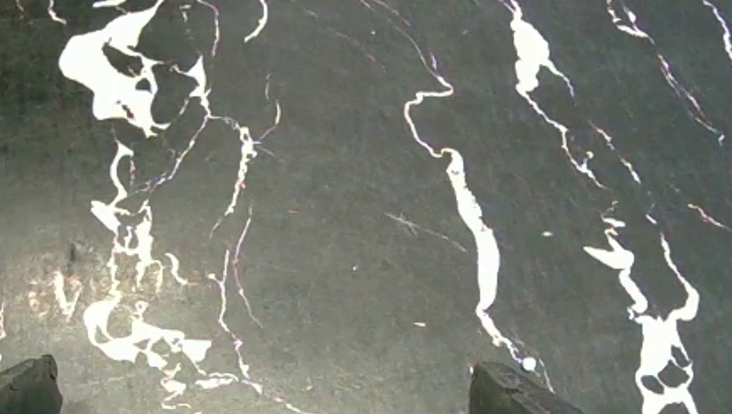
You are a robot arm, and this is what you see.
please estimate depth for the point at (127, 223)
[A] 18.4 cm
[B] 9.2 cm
A
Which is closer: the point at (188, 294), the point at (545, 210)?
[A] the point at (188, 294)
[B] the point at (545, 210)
A
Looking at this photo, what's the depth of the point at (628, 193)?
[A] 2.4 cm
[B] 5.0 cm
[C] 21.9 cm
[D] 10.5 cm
C
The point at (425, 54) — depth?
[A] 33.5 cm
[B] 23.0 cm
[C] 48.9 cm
B
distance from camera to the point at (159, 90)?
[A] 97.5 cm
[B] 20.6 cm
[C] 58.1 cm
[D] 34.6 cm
B
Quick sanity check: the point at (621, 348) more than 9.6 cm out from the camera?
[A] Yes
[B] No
A
